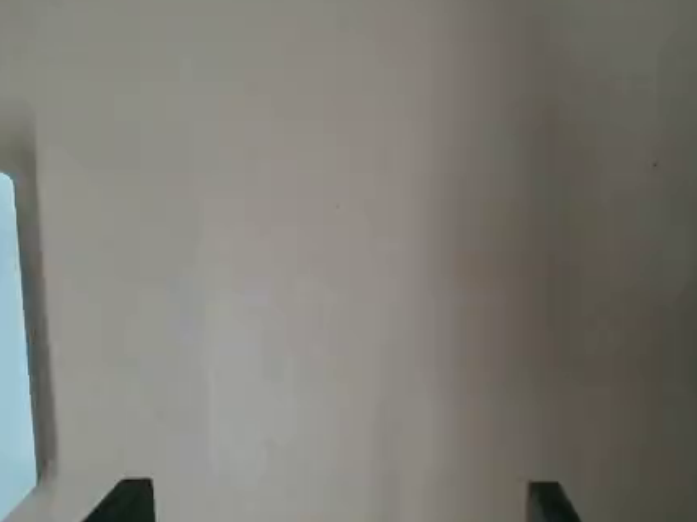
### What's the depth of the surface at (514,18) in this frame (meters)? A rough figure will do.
around 0.58 m

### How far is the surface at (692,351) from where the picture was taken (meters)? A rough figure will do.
around 0.59 m

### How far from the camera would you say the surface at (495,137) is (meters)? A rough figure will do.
around 0.59 m

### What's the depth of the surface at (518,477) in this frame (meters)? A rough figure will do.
around 0.60 m

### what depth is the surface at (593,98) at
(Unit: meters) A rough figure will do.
around 0.58 m

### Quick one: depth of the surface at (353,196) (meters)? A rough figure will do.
around 0.59 m

